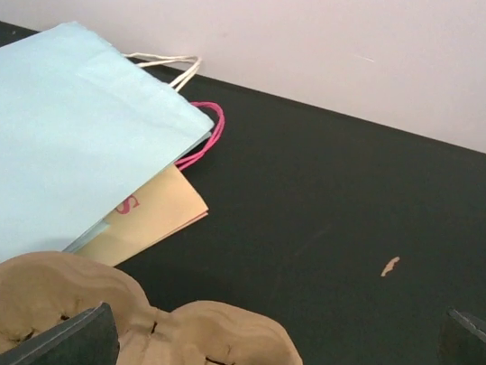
(1) Give the two-axis move, ignoring depth, that centers the gripper on the brown pulp cup tray at (x=180, y=362).
Options: left: 6.9 centimetres; down: 13.4 centimetres | right: 6.9 centimetres; up: 13.4 centimetres | left: 6.9 centimetres; up: 13.4 centimetres | right: 6.9 centimetres; down: 13.4 centimetres
Solution: left: 6.9 centimetres; down: 13.4 centimetres
(2) Camera view: the light blue paper bag at (x=68, y=159) left or right of the gripper?
Options: right | left
Solution: left
(3) How much farther forward along the approach axis is the brown pulp cup tray at (x=180, y=362) than the fingertips?
Options: 7.0 centimetres | 10.2 centimetres | 4.8 centimetres | 3.3 centimetres
Solution: 10.2 centimetres
(4) find the forward offset of the light blue paper bag at (x=68, y=159) from the fingertips along the gripper's axis
Options: 7.5 centimetres | 15.5 centimetres | 10.8 centimetres | 22.4 centimetres
Solution: 22.4 centimetres
